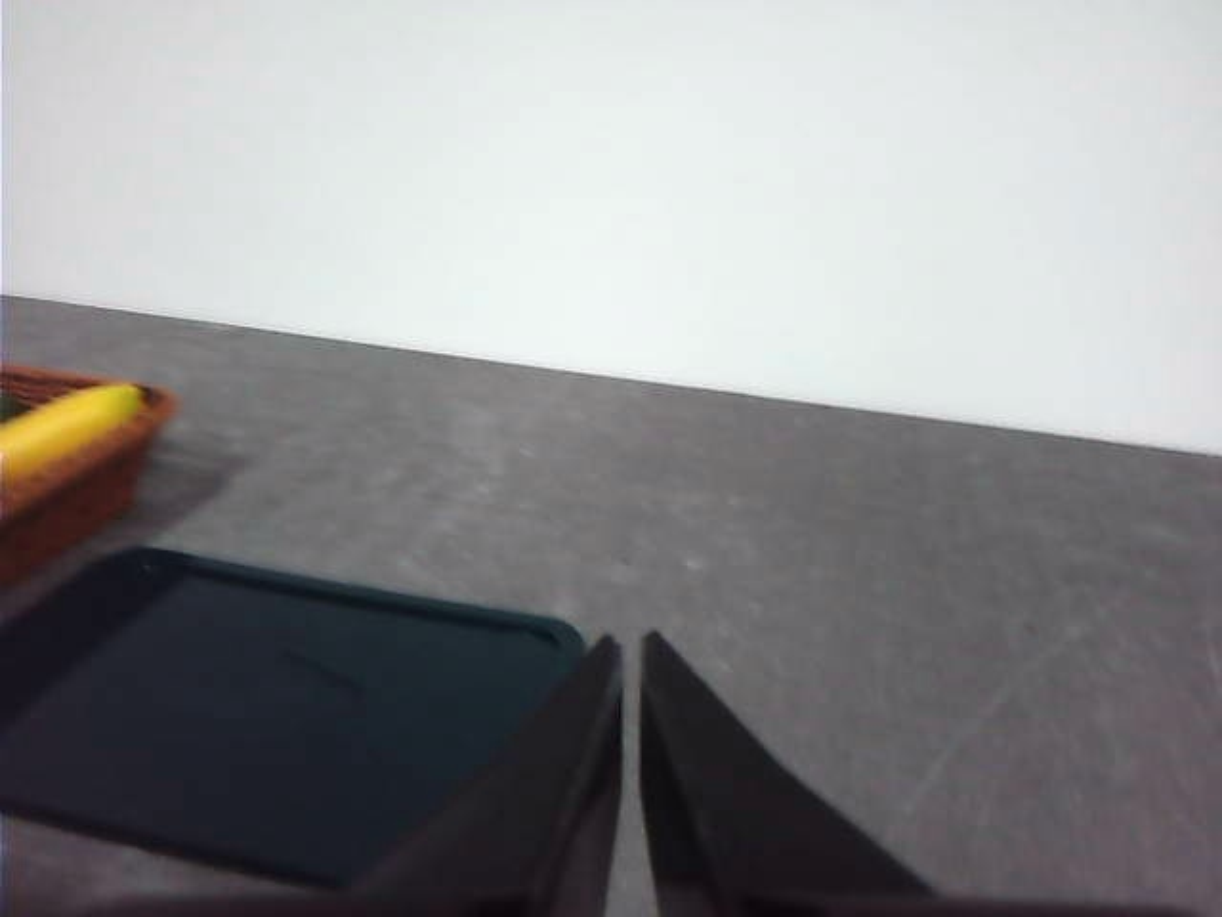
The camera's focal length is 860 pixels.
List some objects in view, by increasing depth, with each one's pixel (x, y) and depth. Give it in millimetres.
1. black tray: [289, 726], 371 mm
2. brown basket: [62, 505], 460 mm
3. yellow banana: [44, 434], 479 mm

